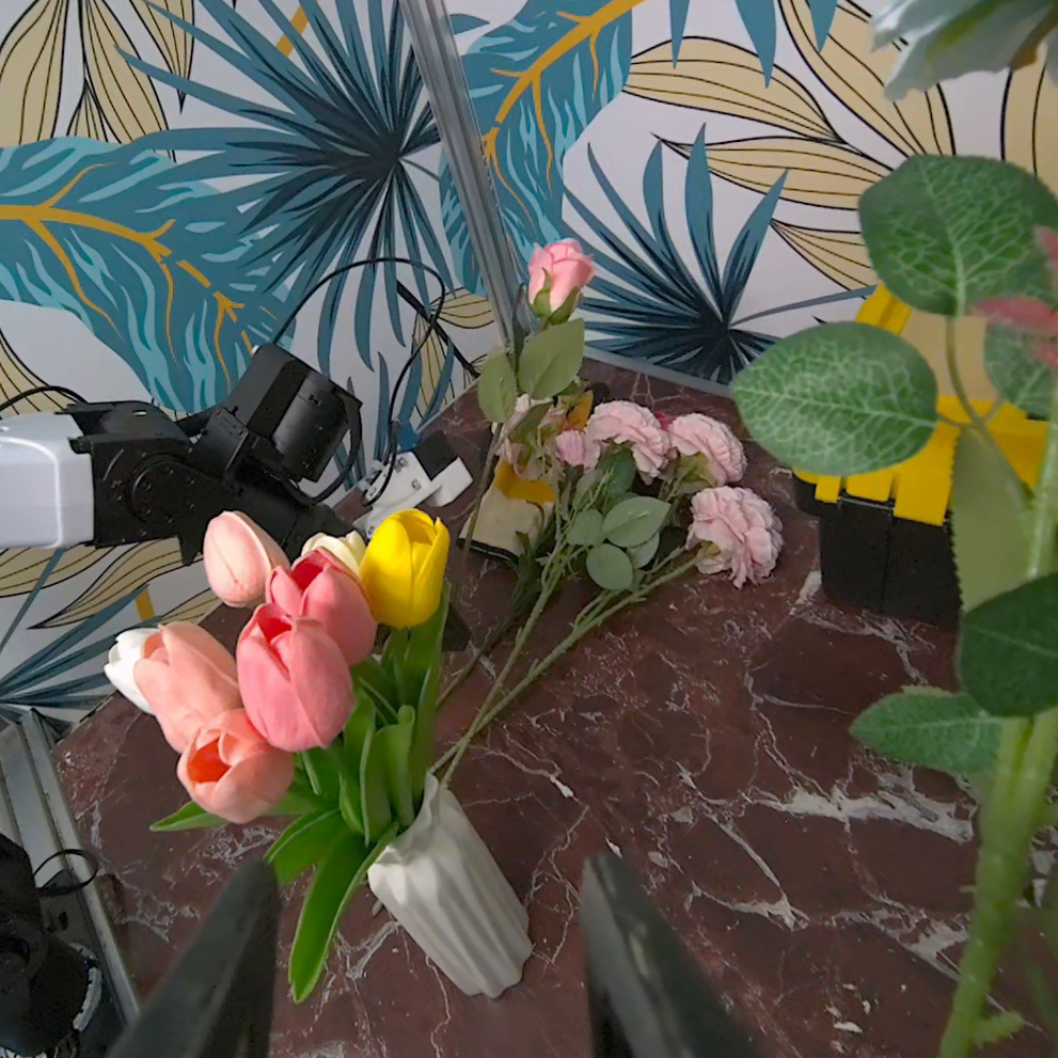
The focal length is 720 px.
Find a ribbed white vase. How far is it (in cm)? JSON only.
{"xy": [438, 883], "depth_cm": 35.5}
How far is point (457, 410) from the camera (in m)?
0.892
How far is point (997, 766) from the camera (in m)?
0.139
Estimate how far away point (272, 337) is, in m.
0.803
